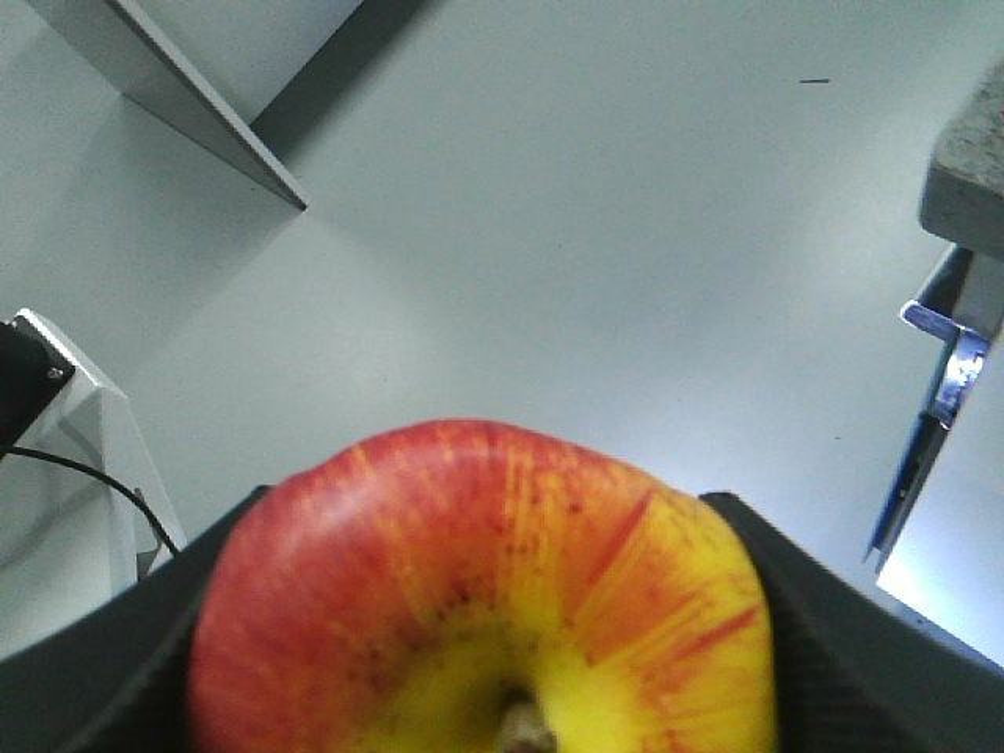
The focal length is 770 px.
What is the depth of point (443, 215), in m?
1.443
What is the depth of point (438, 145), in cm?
152.8
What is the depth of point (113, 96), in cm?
199.2
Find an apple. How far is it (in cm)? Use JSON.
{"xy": [482, 587], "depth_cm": 8.4}
